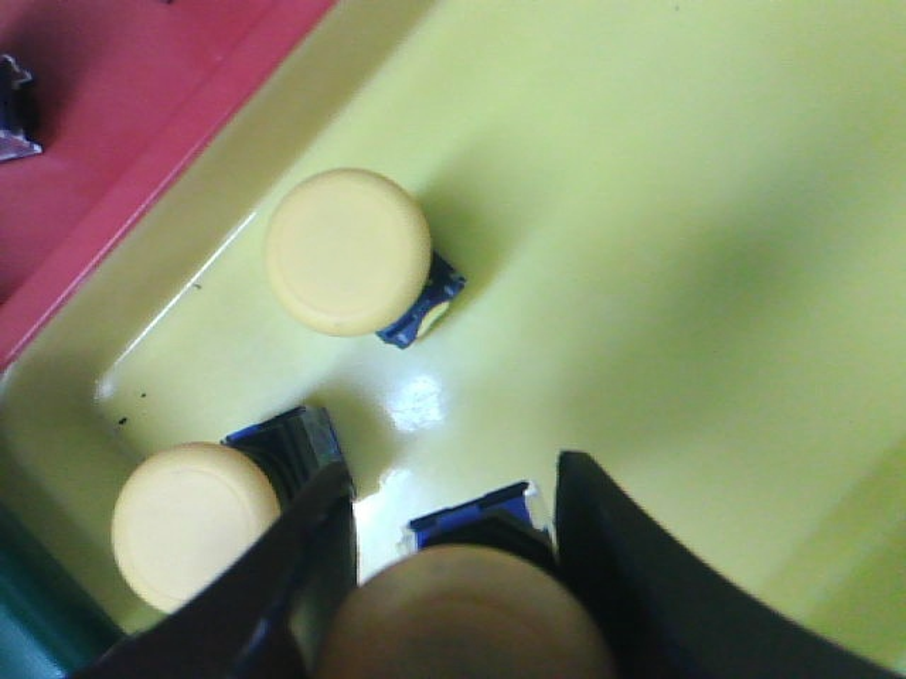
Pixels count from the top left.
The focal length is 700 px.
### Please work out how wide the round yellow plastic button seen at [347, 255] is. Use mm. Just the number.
37

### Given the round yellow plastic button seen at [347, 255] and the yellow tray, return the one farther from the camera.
yellow tray

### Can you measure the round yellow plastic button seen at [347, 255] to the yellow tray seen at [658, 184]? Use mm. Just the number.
116

